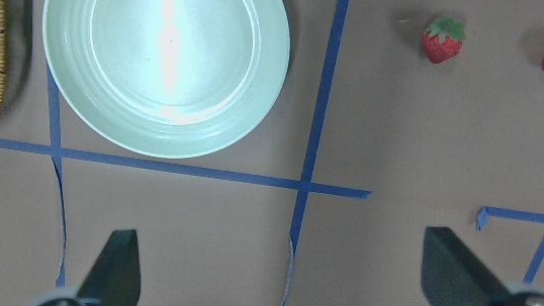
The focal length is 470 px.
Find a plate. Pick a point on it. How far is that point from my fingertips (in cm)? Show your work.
Where the fingertips would meet: pixel (279, 239), depth ~ 15.9 cm
Plate: pixel (167, 27), depth ~ 38.5 cm
Ahead = object depth - fingertip depth = 38.5 - 15.9 = 22.6 cm
Right of the fingertips ~ -7.5 cm
Down from the fingertips ~ -11.8 cm
Total distance = sqrt(ahead**2 + right**2 + down**2) = sqrt(22.6**2 + (-7.5)**2 + (-11.8)**2) = 26.6 cm
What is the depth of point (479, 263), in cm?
12.0
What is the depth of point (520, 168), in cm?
42.2
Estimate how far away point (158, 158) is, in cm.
44.1
